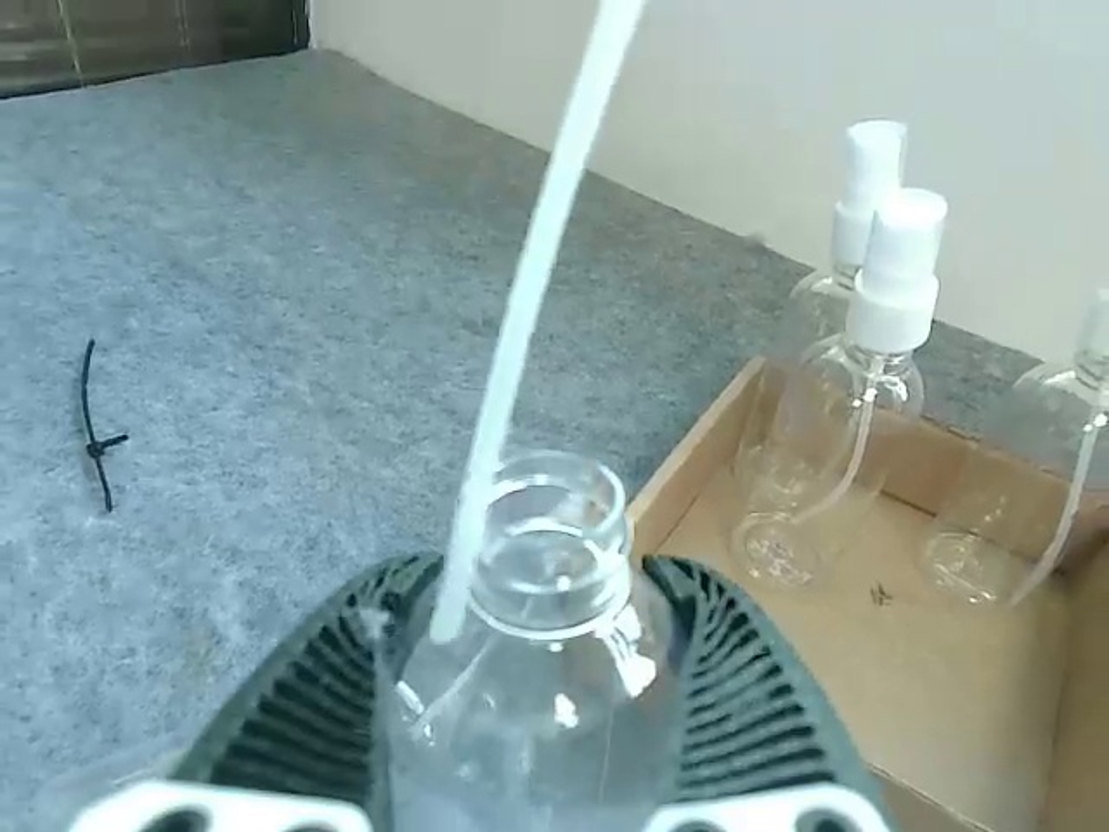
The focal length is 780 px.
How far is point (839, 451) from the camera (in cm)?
25.6
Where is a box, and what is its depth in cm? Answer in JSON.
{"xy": [976, 709], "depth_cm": 25.5}
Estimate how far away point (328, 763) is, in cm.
8.3
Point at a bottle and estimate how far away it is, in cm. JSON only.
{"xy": [853, 394], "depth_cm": 23.6}
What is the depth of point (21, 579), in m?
0.25
